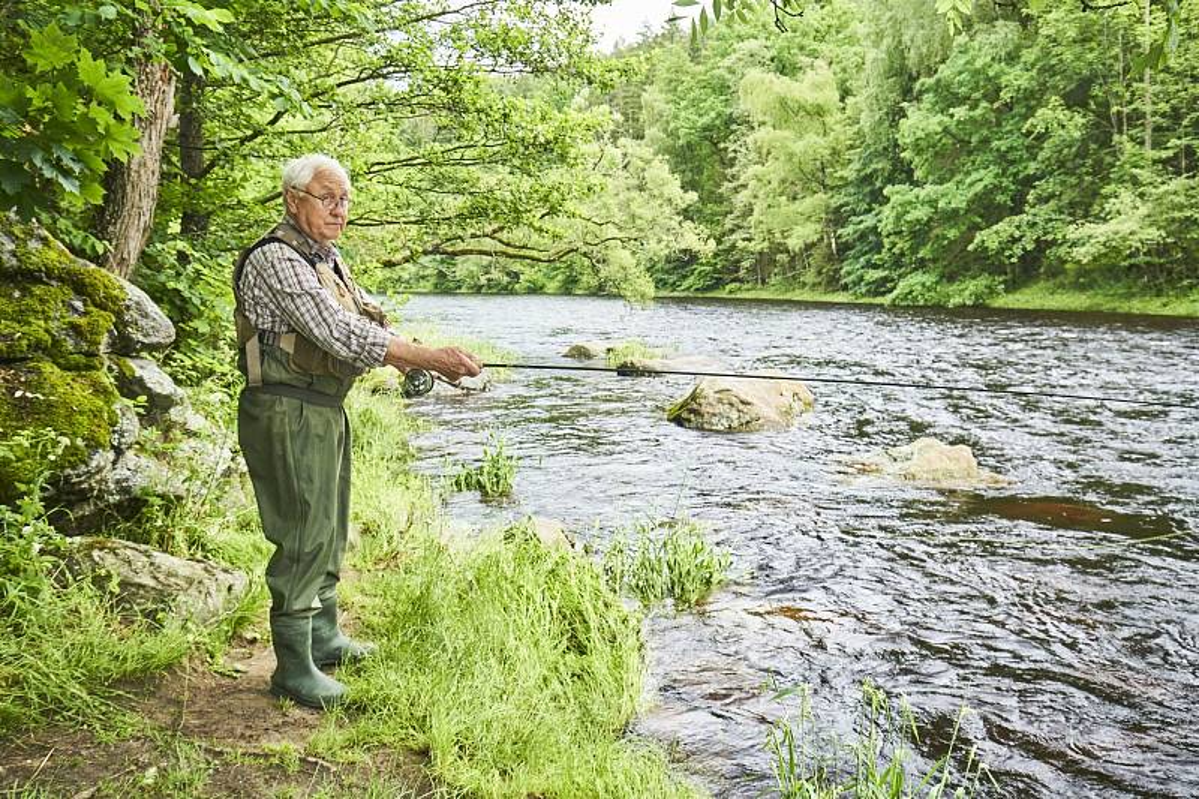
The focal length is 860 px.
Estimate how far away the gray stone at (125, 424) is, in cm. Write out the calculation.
Endpoints: (128, 401), (119, 452)
Real span ≈ 24.2 cm
Span in the image = √((128 - 119)² + (452 - 401)²) = 52 px
Depth = focal length · real span / span in the image = 860 · 24.2 / 52 = 400.2 cm
